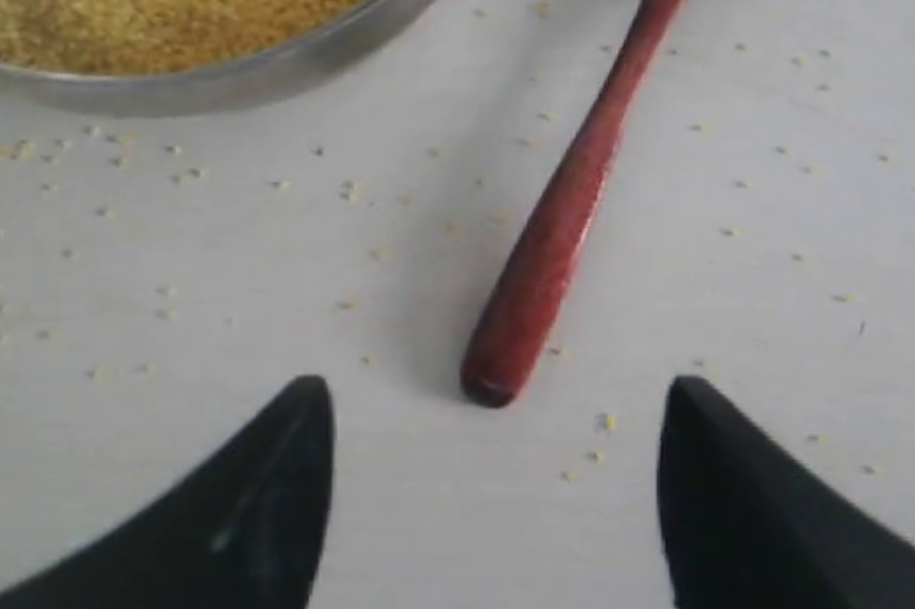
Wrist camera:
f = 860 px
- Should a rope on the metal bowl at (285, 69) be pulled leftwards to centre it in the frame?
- no
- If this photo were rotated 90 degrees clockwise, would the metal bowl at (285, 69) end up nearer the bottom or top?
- top
